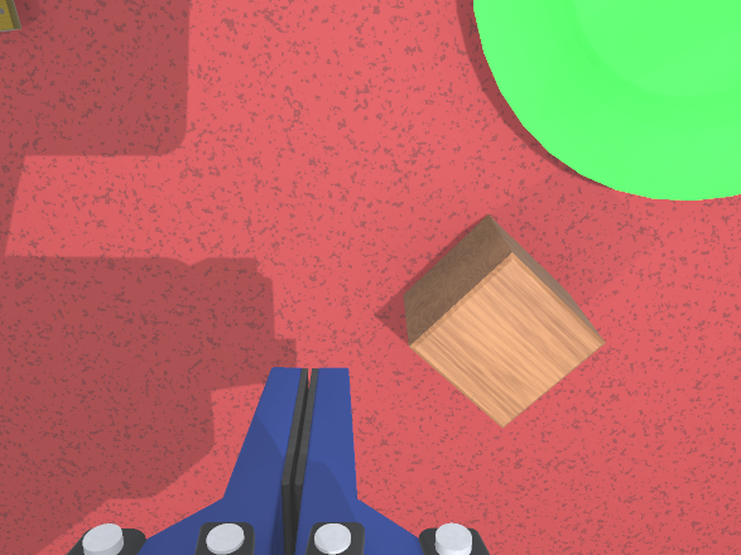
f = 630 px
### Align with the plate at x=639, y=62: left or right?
Right.

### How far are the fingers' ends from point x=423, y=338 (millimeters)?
83 millimeters.

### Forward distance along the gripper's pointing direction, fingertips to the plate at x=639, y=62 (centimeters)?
11.4 centimeters.

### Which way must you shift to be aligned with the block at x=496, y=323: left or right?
Right.

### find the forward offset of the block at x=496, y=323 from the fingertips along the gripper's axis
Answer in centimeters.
7.3 centimeters.

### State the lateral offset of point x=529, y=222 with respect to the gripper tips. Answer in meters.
0.073 meters to the right.

